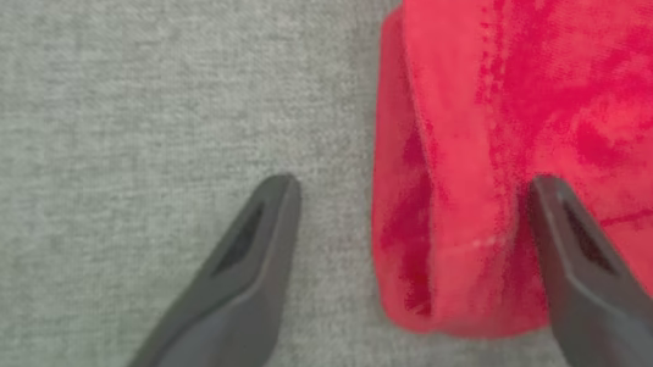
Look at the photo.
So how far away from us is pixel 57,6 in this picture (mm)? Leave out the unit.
123
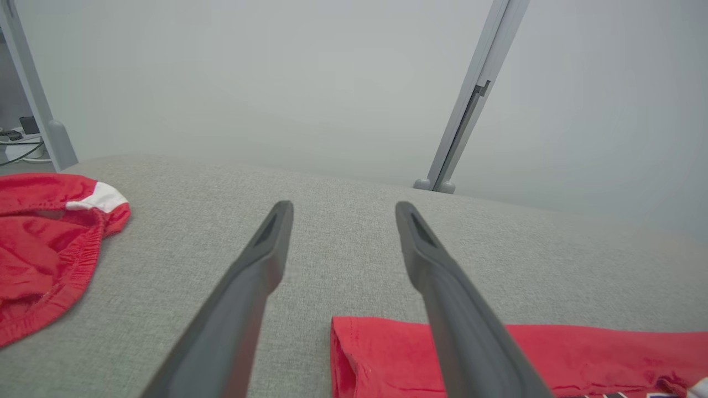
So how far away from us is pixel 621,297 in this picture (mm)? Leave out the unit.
279
